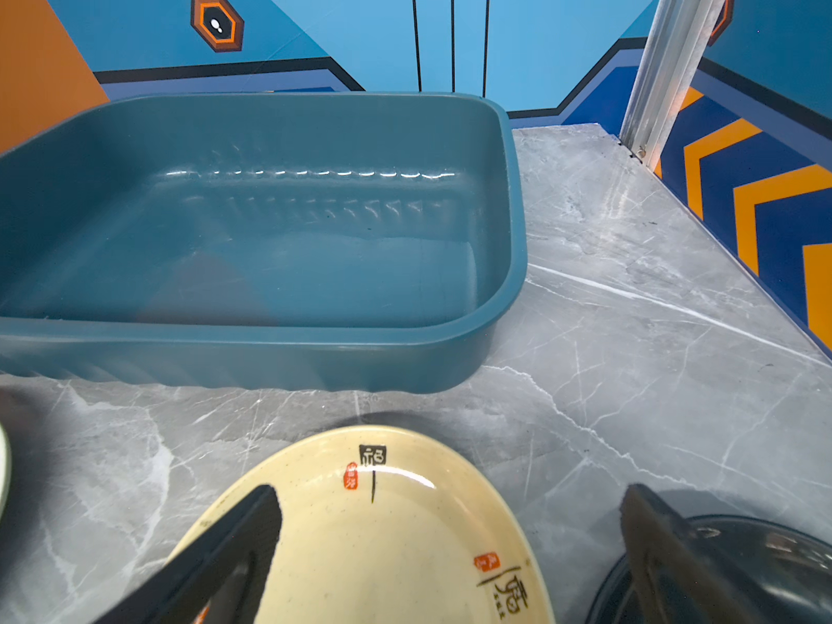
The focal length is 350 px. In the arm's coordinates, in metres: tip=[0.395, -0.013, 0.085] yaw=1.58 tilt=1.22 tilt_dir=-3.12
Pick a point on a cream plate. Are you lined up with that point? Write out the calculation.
Cream plate: pixel (392, 540)
Where the gripper would land, going straight down: (449, 558)
Offset right in the image: about -0.025 m
Offset up in the image: about 0.006 m
Image right, in the arm's axes = (cos(yaw), sin(yaw)) = (cos(1.58), sin(1.58)) = (-0.009, 1.000)
Image up, in the arm's axes = (-sin(yaw), cos(yaw)) = (-1.000, -0.009)
Move = offset right * image right + offset up * image up = -0.025 * (-0.009, 1.000) + 0.006 * (-1.000, -0.009) = (-0.006, -0.025) m
New position = tip + move = (0.395, -0.013) + (-0.006, -0.025) = (0.389, -0.038) m
Distance to move = sqrt((-0.006)^2 + (-0.025)^2) = 0.026 m
Lined up (within 0.02 m)? 0.026 >= 0.02, so no
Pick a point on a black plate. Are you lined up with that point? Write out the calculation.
Black plate: pixel (770, 567)
Where the gripper would land, going straight down: (449, 558)
Offset right in the image: about 0.123 m
Offset up in the image: about -0.006 m
Image right, in the arm's axes = (cos(yaw), sin(yaw)) = (cos(1.58), sin(1.58)) = (-0.009, 1.000)
Image up, in the arm's axes = (-sin(yaw), cos(yaw)) = (-1.000, -0.009)
Move = offset right * image right + offset up * image up = 0.123 * (-0.009, 1.000) + (-0.006) * (-1.000, -0.009) = (0.005, 0.123) m
New position = tip + move = (0.395, -0.013) + (0.005, 0.123) = (0.400, 0.110) m
Distance to move = sqrt(0.005^2 + 0.123^2) = 0.123 m
Lined up (within 0.02 m)? 0.123 >= 0.02, so no
